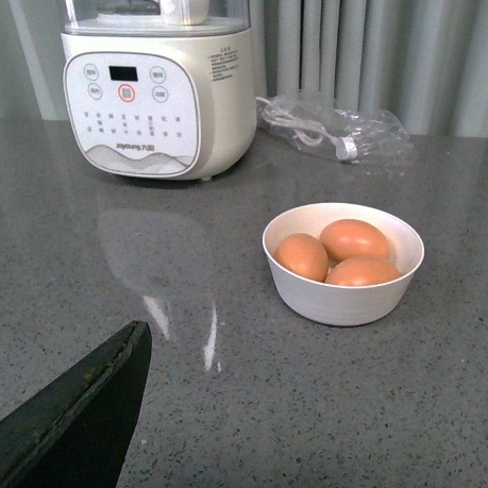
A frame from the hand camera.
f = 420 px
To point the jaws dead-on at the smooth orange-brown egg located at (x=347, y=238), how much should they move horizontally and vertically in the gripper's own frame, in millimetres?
right: 43 mm; down: 98 mm

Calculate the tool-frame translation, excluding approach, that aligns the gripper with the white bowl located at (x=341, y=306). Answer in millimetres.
right: 32 mm; down: 109 mm

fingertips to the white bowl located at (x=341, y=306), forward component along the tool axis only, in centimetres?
~14.3 cm

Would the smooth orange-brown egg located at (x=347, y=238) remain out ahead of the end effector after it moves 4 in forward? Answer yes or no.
yes

